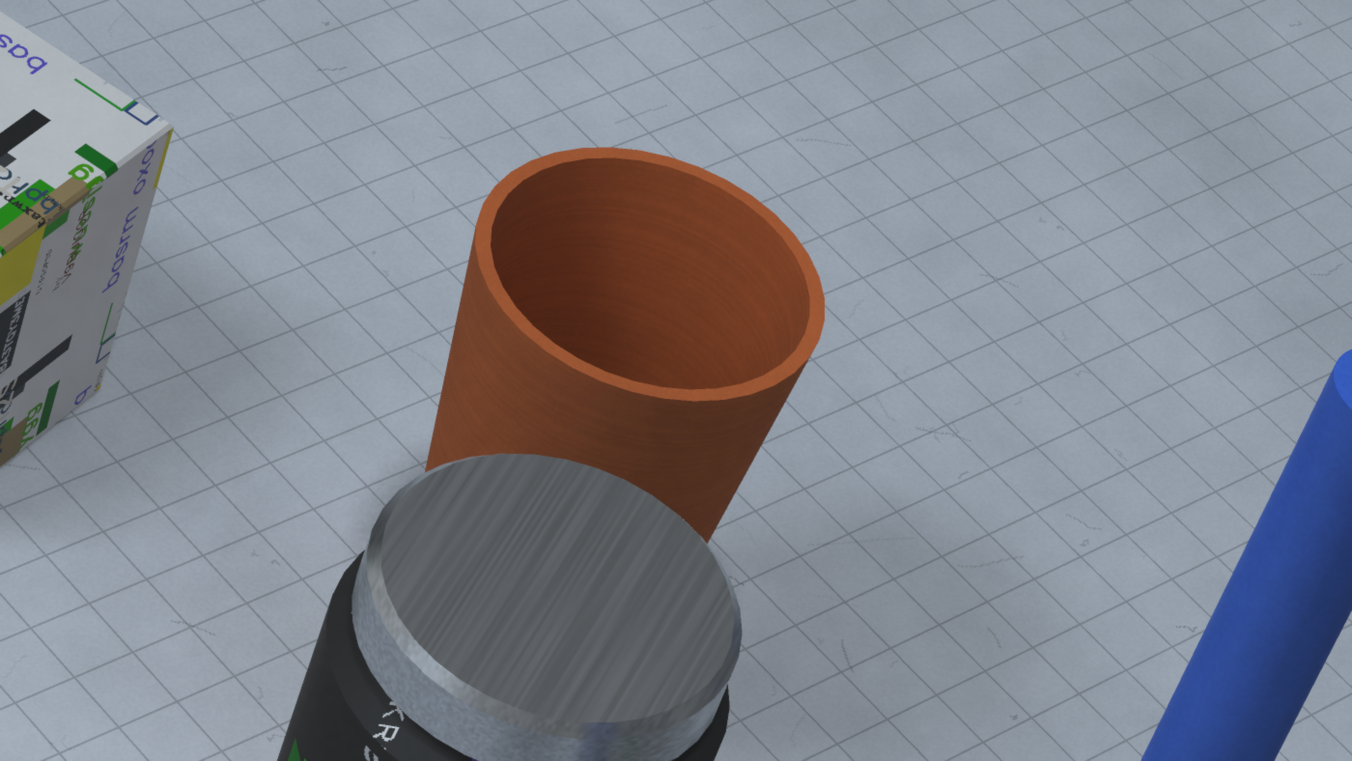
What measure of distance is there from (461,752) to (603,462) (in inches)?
4.51

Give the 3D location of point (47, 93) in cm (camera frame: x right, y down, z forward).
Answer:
(-12.4, -5.7, 109.0)

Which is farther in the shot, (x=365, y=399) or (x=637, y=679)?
(x=365, y=399)

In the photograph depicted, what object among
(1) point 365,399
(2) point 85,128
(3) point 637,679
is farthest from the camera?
(1) point 365,399

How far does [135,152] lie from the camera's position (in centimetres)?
108.6

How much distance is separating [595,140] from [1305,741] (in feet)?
0.700

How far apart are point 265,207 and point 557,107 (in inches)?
3.30

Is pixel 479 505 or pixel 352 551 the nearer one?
pixel 479 505

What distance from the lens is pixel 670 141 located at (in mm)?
1251

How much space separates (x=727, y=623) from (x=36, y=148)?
204mm

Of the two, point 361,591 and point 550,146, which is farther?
point 550,146

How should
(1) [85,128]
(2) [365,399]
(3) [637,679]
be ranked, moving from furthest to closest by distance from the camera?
(2) [365,399] > (1) [85,128] > (3) [637,679]

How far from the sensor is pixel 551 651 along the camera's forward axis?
0.934 meters

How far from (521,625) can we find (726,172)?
0.327 meters

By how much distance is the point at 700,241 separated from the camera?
107.6 cm

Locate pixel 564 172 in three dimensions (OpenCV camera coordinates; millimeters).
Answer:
(-21, -40, 1063)

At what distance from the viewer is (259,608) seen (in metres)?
1.112

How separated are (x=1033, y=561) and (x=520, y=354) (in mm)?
194

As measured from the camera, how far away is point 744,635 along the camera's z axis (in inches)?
45.04

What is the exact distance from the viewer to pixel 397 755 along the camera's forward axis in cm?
93.5

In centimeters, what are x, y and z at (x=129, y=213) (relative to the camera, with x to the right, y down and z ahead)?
(-10.9, -3.3, 110.1)

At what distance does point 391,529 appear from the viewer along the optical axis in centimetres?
94.5

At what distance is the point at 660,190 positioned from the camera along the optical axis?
1072 millimetres
